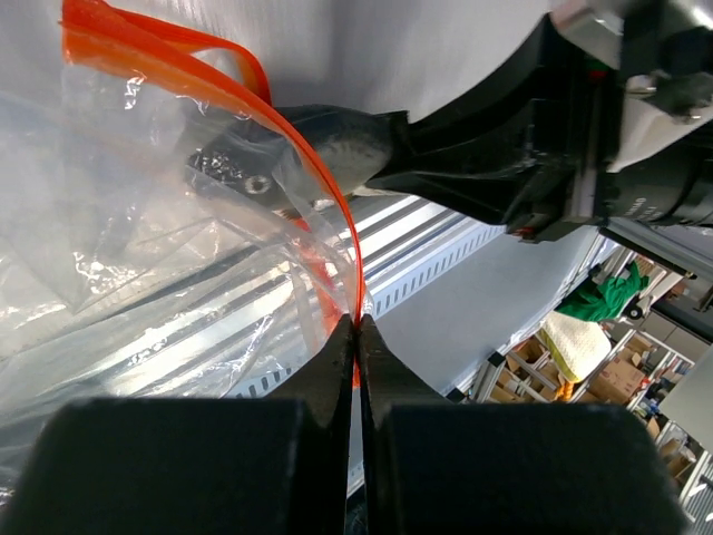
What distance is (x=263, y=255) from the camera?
0.836ft

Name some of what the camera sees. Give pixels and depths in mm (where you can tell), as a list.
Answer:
- zip-top bag (135,280): 208 mm
- zipper (328,182)

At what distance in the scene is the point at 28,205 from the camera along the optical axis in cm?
16.0

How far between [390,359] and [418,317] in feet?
1.237

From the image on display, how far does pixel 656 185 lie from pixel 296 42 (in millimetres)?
159

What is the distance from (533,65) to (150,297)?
0.201m

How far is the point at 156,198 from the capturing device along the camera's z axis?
0.188 meters

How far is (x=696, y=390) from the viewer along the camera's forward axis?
97.7 centimetres

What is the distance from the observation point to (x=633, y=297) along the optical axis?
132.8 centimetres

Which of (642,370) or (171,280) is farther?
(642,370)

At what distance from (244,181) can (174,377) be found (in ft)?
0.471

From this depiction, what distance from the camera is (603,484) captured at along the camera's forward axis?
30mm

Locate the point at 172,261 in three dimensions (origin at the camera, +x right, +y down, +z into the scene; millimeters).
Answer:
(-93, -1, 215)

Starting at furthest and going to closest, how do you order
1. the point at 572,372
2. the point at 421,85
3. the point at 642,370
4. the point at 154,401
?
the point at 642,370 → the point at 572,372 → the point at 421,85 → the point at 154,401

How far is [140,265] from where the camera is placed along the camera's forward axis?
205mm

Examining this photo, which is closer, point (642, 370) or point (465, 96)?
point (465, 96)

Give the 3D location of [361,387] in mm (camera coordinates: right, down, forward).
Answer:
(1, 25, 87)

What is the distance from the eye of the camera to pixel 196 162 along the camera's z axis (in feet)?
0.588
